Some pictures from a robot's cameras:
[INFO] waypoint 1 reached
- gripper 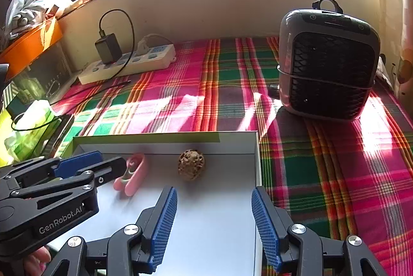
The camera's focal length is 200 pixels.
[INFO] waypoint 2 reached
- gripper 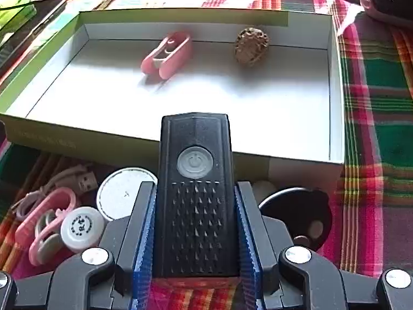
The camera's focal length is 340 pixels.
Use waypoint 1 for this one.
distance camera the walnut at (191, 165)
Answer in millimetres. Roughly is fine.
181mm.
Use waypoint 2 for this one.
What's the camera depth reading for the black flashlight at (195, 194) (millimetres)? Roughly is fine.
109mm.
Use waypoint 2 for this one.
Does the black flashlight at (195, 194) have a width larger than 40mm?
No.
